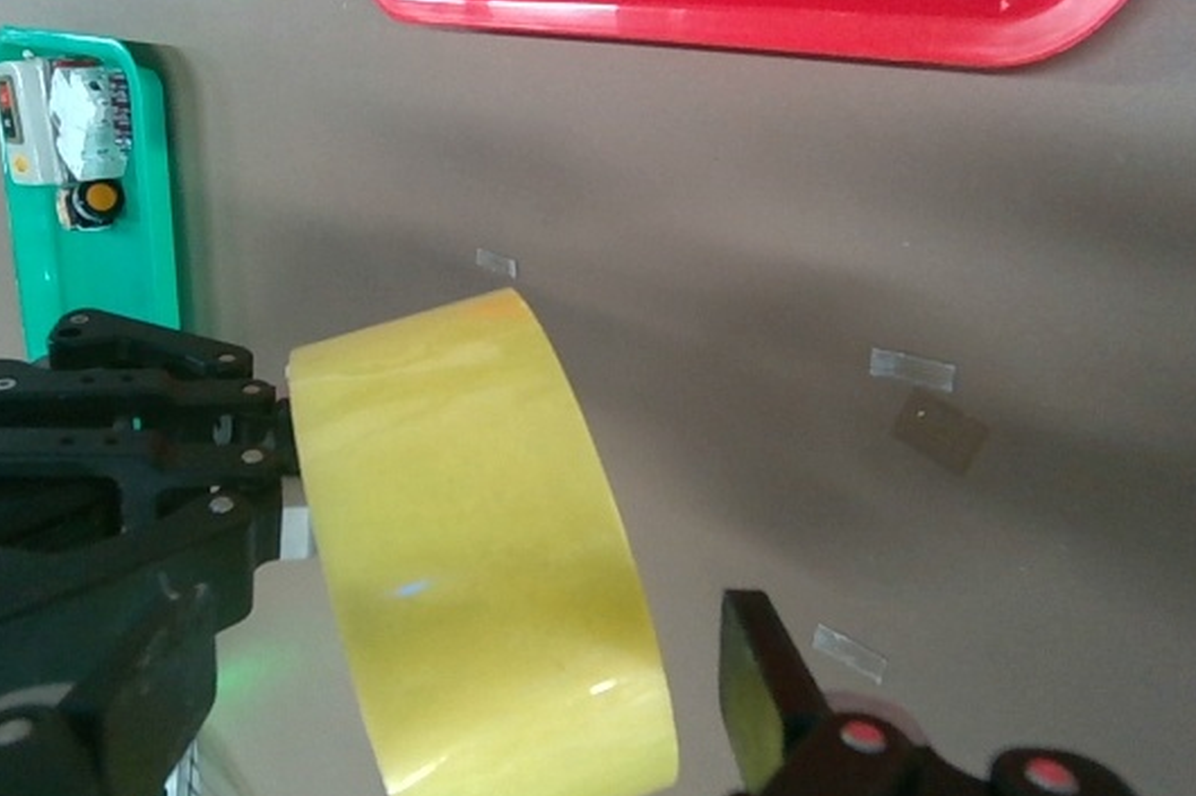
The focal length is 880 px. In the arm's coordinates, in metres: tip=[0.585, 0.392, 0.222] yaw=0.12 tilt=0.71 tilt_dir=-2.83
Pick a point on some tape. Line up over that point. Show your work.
Tape: pixel (484, 537)
Spot straight below the gripper: (567, 548)
Error right in the picture ≈ -0.015 m
Error up in the picture ≈ 0.003 m
Picture right, in the arm's axes = (cos(yaw), sin(yaw)) = (cos(0.12), sin(0.12)) = (0.993, 0.120)
Picture up, in the arm's axes = (-sin(yaw), cos(yaw)) = (-0.120, 0.993)
Move = error right · picture right + error up · picture up = -0.015 · (0.993, 0.120) + 0.003 · (-0.120, 0.993) = (-0.015, 0.001) m
Target = tip + move = (0.585, 0.392) + (-0.015, 0.001) = (0.570, 0.393) m
Distance to move = √((-0.015)² + 0.001²) = 0.015 m
Lined up before the move (within 0.02 m)? 0.015 < 0.02, so yes
